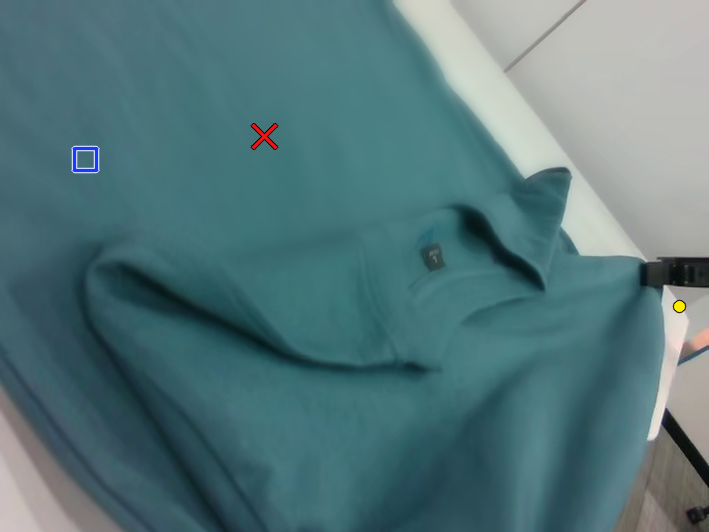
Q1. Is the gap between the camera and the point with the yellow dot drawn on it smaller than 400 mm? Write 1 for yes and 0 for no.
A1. 0

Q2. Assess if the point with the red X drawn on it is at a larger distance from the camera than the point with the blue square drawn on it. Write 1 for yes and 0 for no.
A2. 1

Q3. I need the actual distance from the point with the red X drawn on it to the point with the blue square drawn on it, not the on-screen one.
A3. Approximately 115 mm

